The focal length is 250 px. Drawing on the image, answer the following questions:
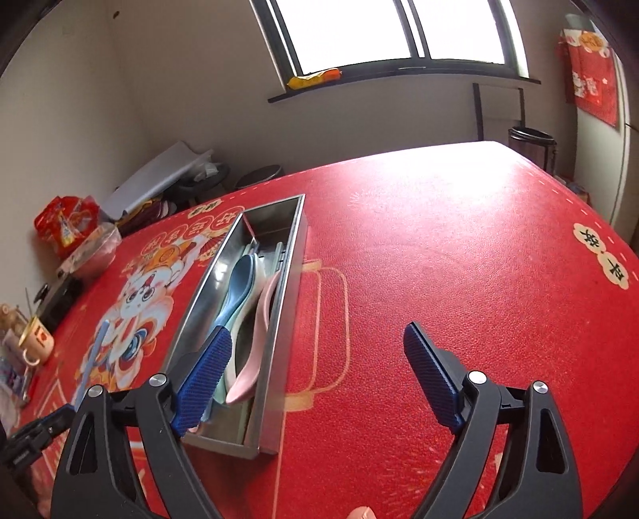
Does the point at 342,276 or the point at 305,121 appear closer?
the point at 342,276

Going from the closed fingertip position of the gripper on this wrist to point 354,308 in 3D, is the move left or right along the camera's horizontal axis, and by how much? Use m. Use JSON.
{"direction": "right", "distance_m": 0.032}

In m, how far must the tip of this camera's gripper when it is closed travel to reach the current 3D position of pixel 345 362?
0.052

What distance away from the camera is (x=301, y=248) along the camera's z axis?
0.848 feet

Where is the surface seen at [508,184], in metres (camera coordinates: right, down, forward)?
(0.288, -0.121, 0.269)

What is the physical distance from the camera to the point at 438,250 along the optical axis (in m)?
0.220

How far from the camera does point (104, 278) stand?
451 millimetres

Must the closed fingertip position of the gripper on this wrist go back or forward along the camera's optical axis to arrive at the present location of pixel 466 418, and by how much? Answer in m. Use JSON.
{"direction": "back", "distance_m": 0.075}

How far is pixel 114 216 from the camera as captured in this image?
2.518 feet

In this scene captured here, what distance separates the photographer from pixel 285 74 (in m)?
0.941

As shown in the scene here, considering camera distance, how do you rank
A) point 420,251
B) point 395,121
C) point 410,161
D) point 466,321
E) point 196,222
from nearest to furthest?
point 466,321, point 420,251, point 410,161, point 196,222, point 395,121

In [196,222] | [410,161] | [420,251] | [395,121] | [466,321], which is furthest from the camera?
[395,121]

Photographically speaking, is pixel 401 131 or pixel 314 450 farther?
pixel 401 131

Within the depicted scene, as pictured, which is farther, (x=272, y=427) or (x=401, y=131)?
(x=401, y=131)

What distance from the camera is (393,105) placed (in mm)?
948

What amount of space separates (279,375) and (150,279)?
0.332 m

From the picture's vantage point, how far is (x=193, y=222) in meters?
0.486

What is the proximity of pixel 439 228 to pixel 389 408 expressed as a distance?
19.4cm

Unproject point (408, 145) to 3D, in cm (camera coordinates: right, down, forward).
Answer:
(46.5, -60.1, 106.7)

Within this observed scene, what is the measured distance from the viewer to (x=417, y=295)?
0.189m

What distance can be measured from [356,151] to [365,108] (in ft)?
0.743

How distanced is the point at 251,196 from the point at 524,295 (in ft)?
1.581

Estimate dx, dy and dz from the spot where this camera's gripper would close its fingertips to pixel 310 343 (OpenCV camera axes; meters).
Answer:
(-0.005, 0.024, 0.057)

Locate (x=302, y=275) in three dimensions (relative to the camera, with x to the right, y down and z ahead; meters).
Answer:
(-0.012, 0.010, 0.250)

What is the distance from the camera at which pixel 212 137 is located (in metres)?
1.093

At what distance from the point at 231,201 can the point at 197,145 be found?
92.8 centimetres

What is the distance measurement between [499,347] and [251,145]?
50.40 inches
